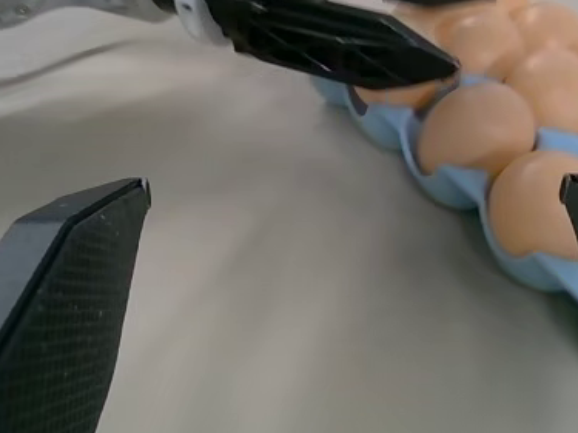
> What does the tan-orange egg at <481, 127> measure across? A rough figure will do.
About 4 centimetres across.
